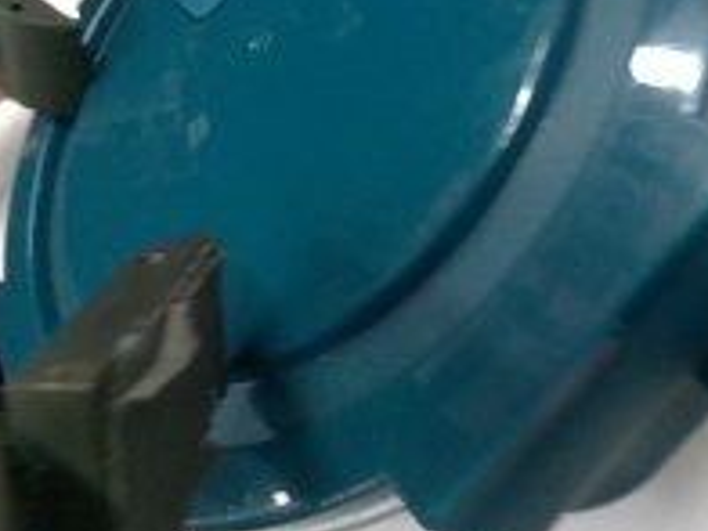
i need the depth for pixel (84, 406)
A: 0.12 meters
B: 0.07 meters
B: 0.07 meters

Let me know whether pixel (536, 428) is farther from the camera than 0.05 meters.
A: Yes
B: No
A: Yes

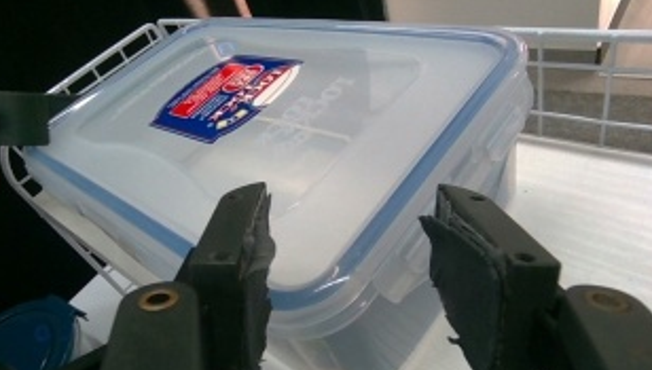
i need the depth for pixel (34, 7)
A: 1.96 meters
B: 1.00 meters
C: 0.51 meters
D: 0.26 meters
B: 1.00 meters

Let me know whether pixel (627, 1) is farther from the camera than 0.99 meters.
A: Yes
B: No
A: Yes

